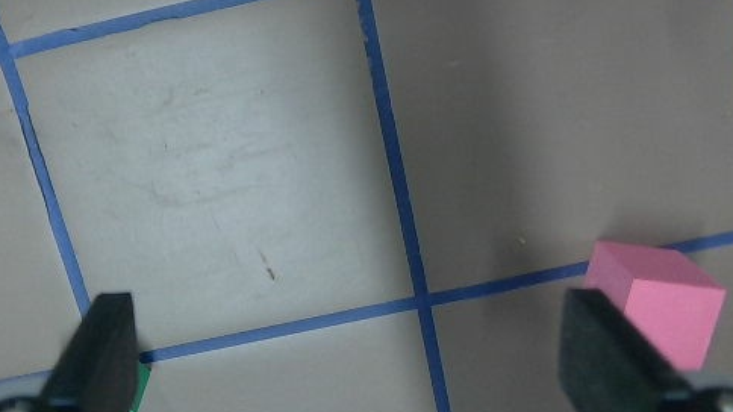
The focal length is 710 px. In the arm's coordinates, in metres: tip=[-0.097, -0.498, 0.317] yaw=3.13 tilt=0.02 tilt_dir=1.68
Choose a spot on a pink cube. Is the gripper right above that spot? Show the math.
Pink cube: pixel (664, 291)
Spot straight below the gripper: (323, 78)
Gap right in the image ~ 0.207 m
Gap up in the image ~ -0.127 m
Image right, in the arm's axes = (cos(yaw), sin(yaw)) = (cos(3.13), sin(3.13)) = (-1.000, 0.012)
Image up, in the arm's axes = (-sin(yaw), cos(yaw)) = (-0.012, -1.000)
Move = gap right * image right + gap up * image up = 0.207 * (-1.000, 0.012) + (-0.127) * (-0.012, -1.000) = (-0.205, 0.129) m
Target = tip + move = (-0.097, -0.498) + (-0.205, 0.129) = (-0.302, -0.369) m
Length of the move = sqrt((-0.205)**2 + 0.129**2) = 0.242 m
Lined up (within 0.02 m)? 0.242 >= 0.02, so no
